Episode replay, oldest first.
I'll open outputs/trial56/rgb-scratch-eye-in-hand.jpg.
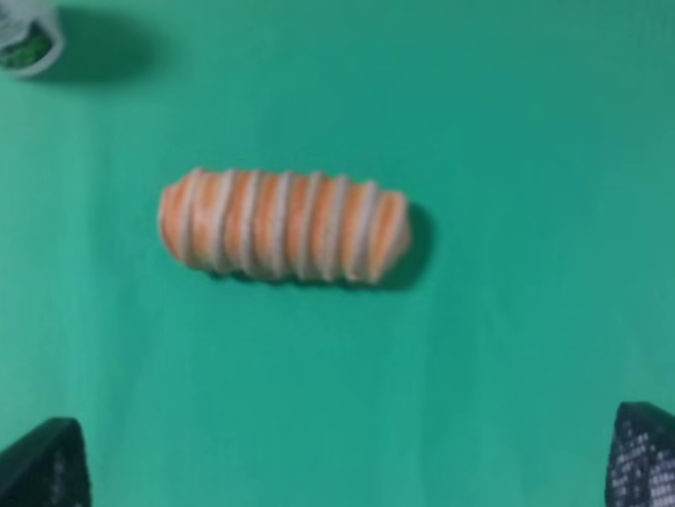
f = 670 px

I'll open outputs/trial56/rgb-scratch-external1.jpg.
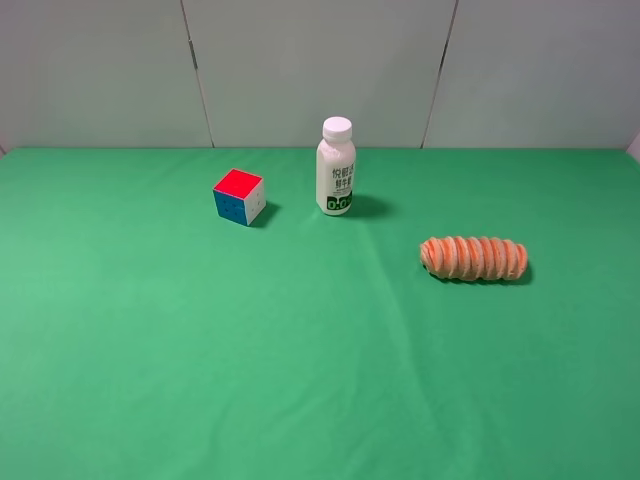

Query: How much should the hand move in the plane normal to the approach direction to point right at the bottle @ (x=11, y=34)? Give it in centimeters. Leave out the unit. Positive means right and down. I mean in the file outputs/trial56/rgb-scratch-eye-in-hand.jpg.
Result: -19.5, -5.0
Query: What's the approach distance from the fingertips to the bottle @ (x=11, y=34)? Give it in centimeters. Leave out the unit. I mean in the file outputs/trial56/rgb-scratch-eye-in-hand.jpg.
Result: 35.4
